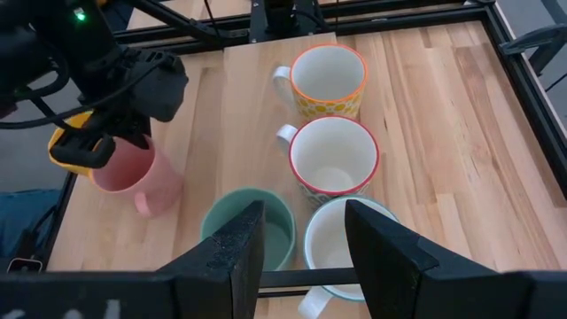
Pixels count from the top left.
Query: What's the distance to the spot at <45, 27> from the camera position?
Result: 23.2 centimetres
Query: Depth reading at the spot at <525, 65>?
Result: 44.1 centimetres
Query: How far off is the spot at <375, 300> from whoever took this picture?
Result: 8.1 centimetres
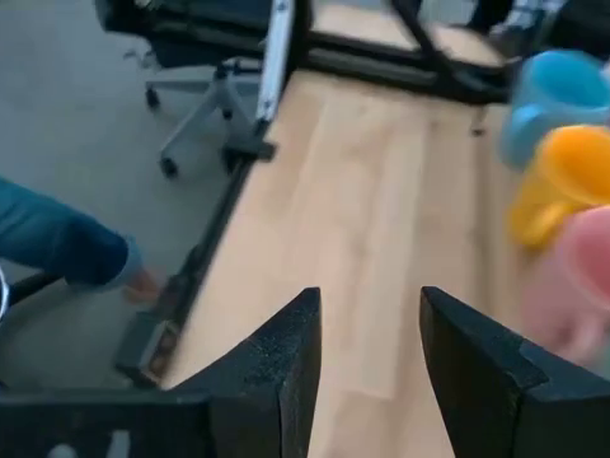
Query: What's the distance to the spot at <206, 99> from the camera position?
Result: 150.9 centimetres
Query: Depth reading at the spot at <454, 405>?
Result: 8.0 centimetres
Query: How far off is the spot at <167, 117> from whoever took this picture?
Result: 162.4 centimetres
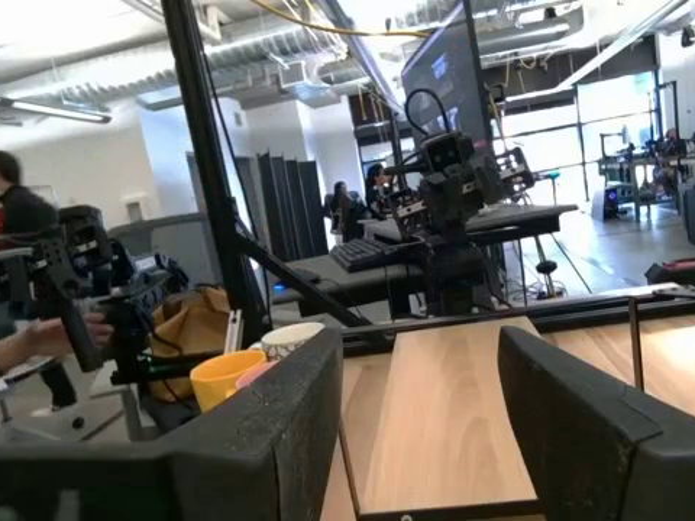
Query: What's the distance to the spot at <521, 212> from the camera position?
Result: 116.2 centimetres
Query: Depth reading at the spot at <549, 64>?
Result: 446.1 centimetres
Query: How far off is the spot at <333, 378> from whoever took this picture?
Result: 9.1 centimetres
